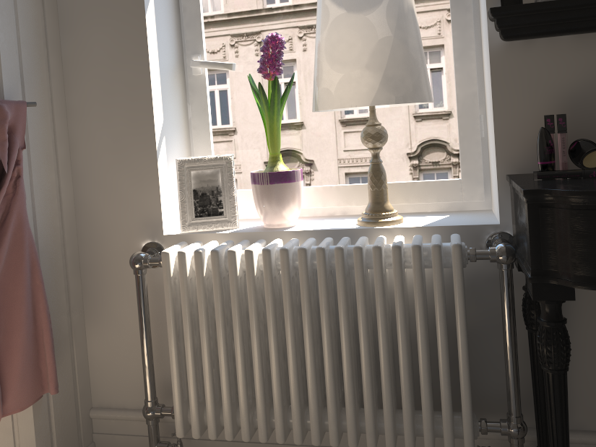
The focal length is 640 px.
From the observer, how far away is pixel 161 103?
6.23 feet

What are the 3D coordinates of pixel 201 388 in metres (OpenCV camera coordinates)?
(-0.27, 0.45, 1.82)

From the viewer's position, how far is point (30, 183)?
175 centimetres

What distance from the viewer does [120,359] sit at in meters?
2.00

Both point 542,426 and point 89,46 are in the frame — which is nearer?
point 542,426

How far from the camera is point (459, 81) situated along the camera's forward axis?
188 cm

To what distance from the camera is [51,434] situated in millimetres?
1848

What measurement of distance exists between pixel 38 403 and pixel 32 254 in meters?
0.41

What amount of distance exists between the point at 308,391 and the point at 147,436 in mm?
609

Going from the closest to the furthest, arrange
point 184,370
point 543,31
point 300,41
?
point 543,31, point 184,370, point 300,41

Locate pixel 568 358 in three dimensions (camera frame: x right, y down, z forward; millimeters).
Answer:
(562, 277, 1391)

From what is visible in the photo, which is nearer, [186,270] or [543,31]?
[543,31]

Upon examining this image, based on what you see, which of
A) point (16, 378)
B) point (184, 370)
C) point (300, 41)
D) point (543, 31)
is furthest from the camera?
point (300, 41)

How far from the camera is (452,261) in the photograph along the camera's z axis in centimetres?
157

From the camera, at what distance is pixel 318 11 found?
172cm

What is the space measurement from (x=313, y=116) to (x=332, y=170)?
0.60 feet

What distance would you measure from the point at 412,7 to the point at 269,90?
1.54 ft

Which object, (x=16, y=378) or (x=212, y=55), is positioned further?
(x=212, y=55)

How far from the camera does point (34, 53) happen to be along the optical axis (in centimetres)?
175

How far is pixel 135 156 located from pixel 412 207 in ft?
2.82

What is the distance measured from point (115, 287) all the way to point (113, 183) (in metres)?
0.32

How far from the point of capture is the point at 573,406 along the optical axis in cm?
173

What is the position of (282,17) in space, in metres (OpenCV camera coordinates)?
(-0.05, -0.65, 1.97)
